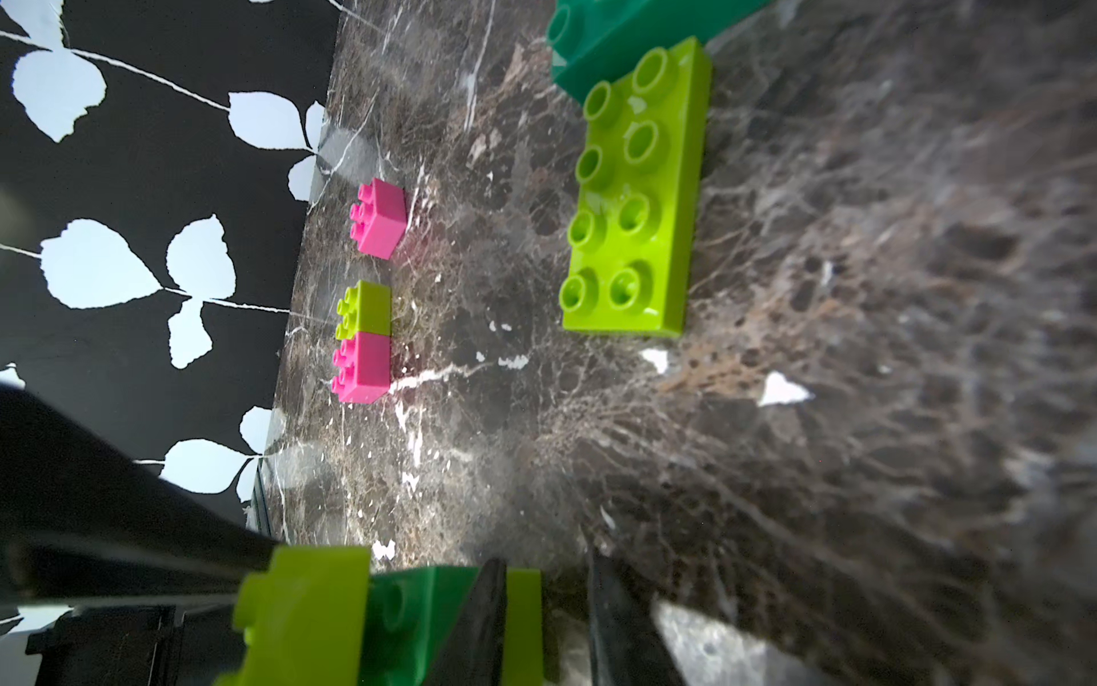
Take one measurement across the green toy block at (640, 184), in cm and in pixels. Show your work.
Physical span ≈ 3.1 cm
Opposite edges: (576, 177), (698, 192)
Span in the image = √((698 - 576)² + (192 - 177)²) = 123 px
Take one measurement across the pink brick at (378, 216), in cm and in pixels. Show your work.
Physical span ≈ 4.3 cm
Opposite edges: (365, 252), (392, 184)
Span in the image = √((392 - 365)² + (252 - 184)²) = 73 px
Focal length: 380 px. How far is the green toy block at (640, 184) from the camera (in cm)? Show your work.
Distance = focal length × physical span / span in the image = 380 × 3.1 / 123 = 9.6 cm
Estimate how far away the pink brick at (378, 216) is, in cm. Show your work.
Distance = focal length × physical span / span in the image = 380 × 4.3 / 73 = 22.4 cm
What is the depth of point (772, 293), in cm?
7.7
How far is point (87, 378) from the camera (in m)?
0.476
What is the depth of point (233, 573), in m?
0.086
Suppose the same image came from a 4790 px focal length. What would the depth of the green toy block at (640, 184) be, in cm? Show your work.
Distance = focal length × physical span / span in the image = 4790 × 3.1 / 123 = 120.7 cm
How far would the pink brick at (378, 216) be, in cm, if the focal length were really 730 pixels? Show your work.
Distance = focal length × physical span / span in the image = 730 × 4.3 / 73 = 43.0 cm
